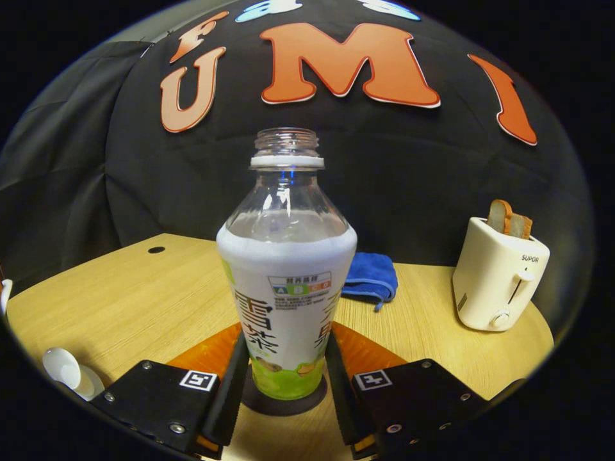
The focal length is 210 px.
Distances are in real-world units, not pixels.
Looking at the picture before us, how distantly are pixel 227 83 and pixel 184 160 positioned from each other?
0.807 feet

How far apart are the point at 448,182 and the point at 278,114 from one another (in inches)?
15.15

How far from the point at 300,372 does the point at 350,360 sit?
34 millimetres

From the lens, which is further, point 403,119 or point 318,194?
point 403,119

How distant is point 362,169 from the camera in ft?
1.245

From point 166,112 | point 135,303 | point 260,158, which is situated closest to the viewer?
point 260,158

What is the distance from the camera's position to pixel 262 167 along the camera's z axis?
72 millimetres

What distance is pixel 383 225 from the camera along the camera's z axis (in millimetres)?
414

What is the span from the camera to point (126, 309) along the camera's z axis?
231mm

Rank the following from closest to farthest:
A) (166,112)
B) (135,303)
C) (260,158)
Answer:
(260,158)
(135,303)
(166,112)

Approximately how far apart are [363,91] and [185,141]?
428mm

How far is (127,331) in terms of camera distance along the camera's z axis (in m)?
0.189

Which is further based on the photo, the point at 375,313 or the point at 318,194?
the point at 375,313

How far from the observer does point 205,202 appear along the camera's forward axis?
48.0cm

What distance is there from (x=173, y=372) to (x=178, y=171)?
20.72 inches

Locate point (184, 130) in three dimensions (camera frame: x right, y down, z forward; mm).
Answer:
(-294, -288, 387)

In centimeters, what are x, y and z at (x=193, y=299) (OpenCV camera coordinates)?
(-19.8, 13.9, 30.2)

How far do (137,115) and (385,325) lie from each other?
77.4 cm

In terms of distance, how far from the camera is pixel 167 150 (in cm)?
40.1

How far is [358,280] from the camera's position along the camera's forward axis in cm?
30.7

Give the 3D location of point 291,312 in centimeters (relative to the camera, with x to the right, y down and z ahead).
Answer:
(-0.5, 3.5, 7.2)

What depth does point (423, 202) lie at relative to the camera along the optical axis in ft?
1.206
